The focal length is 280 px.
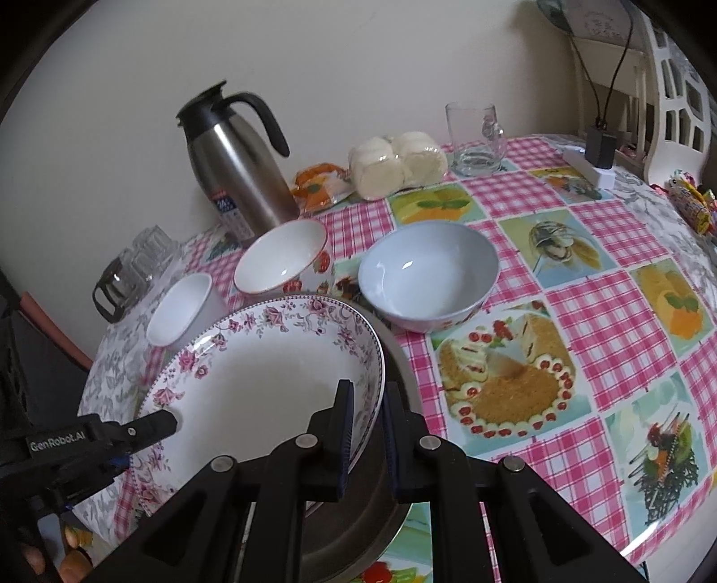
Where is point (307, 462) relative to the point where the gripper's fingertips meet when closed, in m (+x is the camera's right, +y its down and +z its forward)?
(-0.017, 0.006, -0.059)

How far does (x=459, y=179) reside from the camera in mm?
372

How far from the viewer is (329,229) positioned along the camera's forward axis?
37.9 centimetres

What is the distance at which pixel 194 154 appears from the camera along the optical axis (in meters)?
0.299

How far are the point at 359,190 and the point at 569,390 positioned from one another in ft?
1.187

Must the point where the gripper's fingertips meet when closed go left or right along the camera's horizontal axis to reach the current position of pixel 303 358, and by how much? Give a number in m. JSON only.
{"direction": "left", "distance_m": 0.042}

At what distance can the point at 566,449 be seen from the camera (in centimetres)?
14.0

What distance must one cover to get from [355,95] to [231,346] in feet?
1.671

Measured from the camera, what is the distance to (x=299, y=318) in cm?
19.4

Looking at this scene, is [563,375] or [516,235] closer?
[563,375]

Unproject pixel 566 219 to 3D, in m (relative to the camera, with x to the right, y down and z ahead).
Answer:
(0.258, -0.123, 0.264)

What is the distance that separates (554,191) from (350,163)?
32.1 centimetres

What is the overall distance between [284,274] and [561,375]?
31.4 centimetres

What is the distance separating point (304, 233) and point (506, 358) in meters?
0.249

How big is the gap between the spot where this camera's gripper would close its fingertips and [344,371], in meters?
0.036

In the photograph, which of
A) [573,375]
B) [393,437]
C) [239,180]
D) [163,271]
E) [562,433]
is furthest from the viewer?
[163,271]

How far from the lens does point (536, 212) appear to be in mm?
284

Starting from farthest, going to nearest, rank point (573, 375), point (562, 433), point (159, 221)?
point (159, 221)
point (573, 375)
point (562, 433)

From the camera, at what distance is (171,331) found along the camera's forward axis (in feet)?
1.007

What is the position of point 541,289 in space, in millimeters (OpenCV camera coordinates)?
(169, -26, 222)

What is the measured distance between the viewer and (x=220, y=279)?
396 millimetres

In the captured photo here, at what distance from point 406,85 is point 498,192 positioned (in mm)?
309

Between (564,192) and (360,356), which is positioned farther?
(564,192)

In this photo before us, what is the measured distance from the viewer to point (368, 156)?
0.347 meters

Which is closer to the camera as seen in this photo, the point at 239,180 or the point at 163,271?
the point at 239,180

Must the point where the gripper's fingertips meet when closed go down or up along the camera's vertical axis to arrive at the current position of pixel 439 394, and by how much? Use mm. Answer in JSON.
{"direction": "down", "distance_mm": 24}

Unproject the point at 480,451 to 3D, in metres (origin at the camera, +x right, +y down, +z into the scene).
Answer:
(0.082, 0.094, 0.164)
